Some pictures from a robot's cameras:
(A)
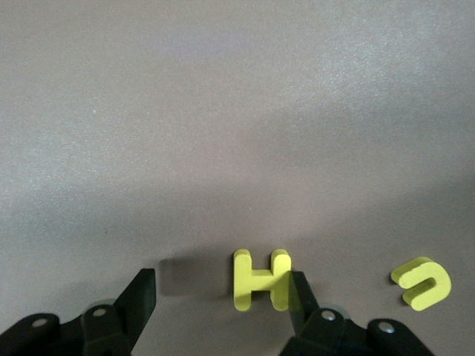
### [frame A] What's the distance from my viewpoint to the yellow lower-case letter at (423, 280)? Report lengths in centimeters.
~15.5 centimetres

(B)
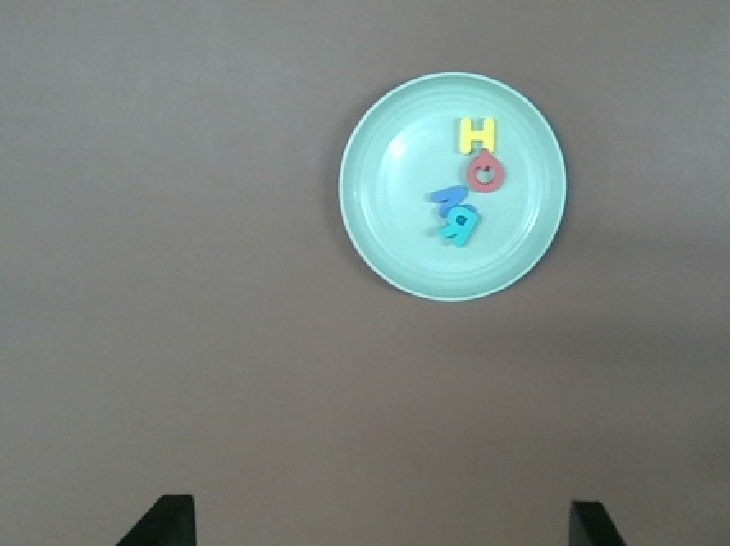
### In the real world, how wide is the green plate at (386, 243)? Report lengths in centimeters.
~20.1 centimetres

